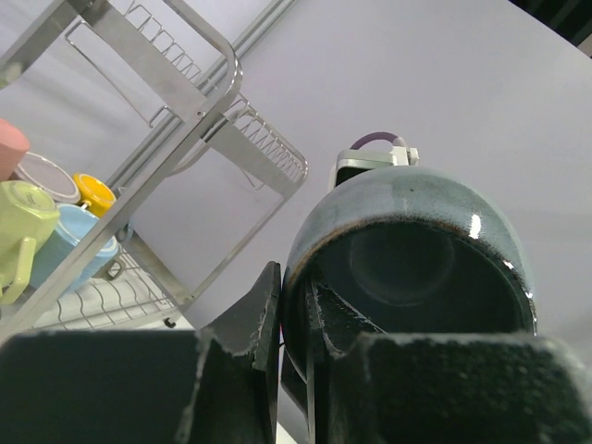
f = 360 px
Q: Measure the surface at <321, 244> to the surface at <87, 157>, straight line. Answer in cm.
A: Around 77.6 centimetres, point to point.
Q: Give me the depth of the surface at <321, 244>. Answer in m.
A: Somewhere near 0.113 metres.
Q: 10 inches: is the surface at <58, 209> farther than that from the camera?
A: yes
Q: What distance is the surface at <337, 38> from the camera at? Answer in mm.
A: 774 millimetres.
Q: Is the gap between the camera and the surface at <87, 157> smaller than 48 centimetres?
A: no
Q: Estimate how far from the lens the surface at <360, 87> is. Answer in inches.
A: 29.7 inches from the camera.
